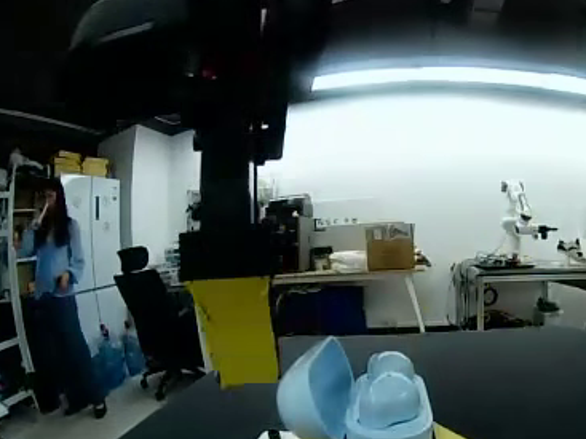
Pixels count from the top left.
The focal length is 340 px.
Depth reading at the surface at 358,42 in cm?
~278 cm
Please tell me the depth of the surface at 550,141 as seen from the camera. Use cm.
~249 cm
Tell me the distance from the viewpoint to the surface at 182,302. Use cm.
~338 cm
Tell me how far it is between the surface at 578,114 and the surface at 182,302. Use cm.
~450 cm
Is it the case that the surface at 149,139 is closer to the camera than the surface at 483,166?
No
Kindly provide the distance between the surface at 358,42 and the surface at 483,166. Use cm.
~164 cm
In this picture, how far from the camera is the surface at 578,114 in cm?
~239 cm
